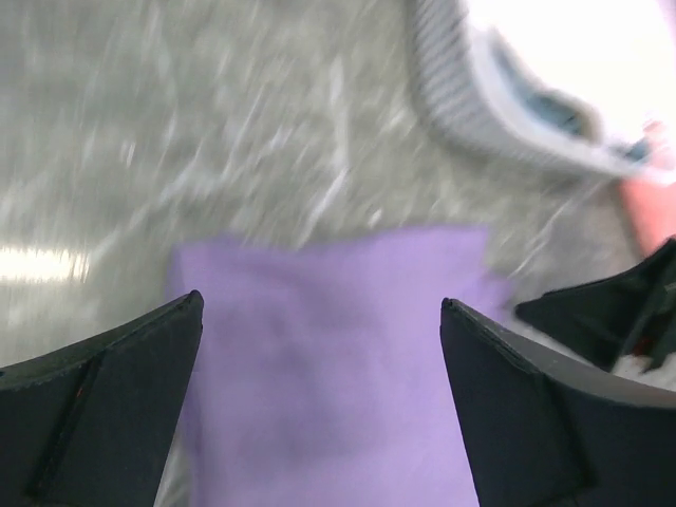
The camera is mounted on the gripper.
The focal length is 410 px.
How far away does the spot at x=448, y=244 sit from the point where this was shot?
~36.3 centimetres
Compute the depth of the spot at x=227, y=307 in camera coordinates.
~25.7 centimetres
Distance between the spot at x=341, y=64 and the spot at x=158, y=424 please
~29.0 centimetres
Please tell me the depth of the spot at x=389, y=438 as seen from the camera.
~31.1 centimetres
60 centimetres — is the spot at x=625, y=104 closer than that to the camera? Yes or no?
yes
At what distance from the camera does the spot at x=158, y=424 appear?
~11.4 centimetres
